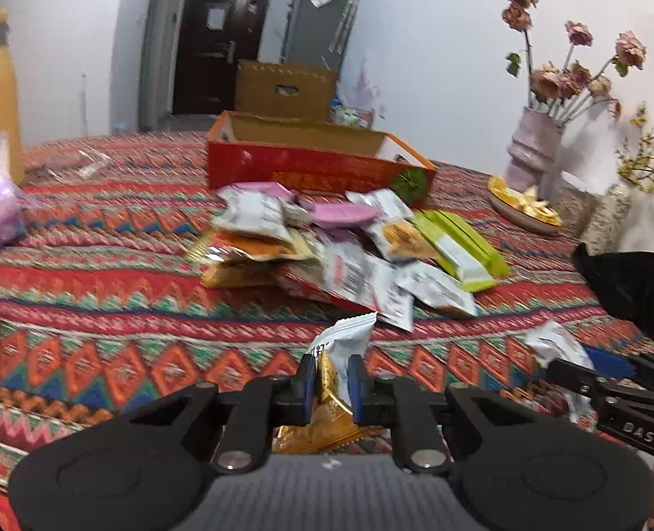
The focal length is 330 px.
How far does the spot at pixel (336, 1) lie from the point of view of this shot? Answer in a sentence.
The z-distance from the camera to the spot at pixel (336, 1) is 90.9 in.

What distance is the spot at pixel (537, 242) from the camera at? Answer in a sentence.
Looking through the camera, the spot at pixel (537, 242) is about 20.0 in away.

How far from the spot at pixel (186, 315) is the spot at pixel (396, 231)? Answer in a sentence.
Measured point to point, the spot at pixel (396, 231) and the spot at pixel (186, 315) are 8.2 in apart.

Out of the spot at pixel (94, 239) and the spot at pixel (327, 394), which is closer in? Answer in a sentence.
Looking at the spot at pixel (94, 239) and the spot at pixel (327, 394), what sits nearer the lens is the spot at pixel (327, 394).

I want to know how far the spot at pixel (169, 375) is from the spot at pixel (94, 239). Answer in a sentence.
The straight-line distance between the spot at pixel (169, 375) and the spot at pixel (94, 239) is 7.8 in.

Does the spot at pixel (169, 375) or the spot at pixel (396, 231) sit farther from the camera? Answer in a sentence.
Between the spot at pixel (169, 375) and the spot at pixel (396, 231), the greater distance from the camera belongs to the spot at pixel (396, 231).

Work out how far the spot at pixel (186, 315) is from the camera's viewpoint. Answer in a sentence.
From where the picture was taken, the spot at pixel (186, 315) is about 9.1 in away.

